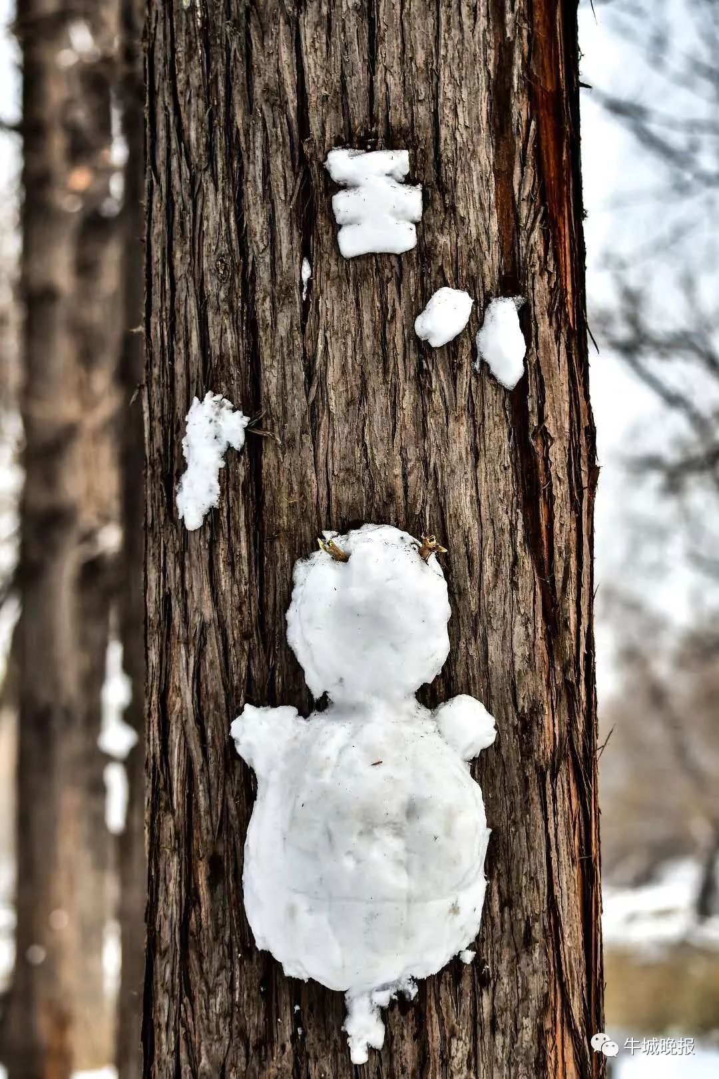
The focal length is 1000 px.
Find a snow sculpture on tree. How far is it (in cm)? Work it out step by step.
Pixel: (365, 783)
Edges: (361, 1060), (370, 525)
Size in pixels = sqrt((370 - 361)^2 + (1060 - 525)^2) = 535 px
Actual size: about 38.0 cm
Depth = focal length * actual size / size in pixels = 1000 * 38.0 / 535 = 71.0 cm
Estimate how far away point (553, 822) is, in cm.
75.2
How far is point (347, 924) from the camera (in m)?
0.688
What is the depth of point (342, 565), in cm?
72.6
